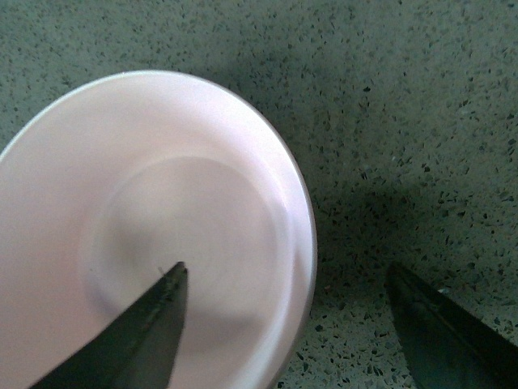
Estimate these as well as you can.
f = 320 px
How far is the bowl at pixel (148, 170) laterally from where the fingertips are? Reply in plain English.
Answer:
Seen from the wrist camera, the bowl at pixel (148, 170) is offset from the fingertips by 5.9 centimetres left.
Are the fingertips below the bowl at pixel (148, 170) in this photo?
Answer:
Yes.
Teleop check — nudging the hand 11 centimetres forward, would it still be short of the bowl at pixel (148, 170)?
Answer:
No
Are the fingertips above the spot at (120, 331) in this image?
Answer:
Yes.
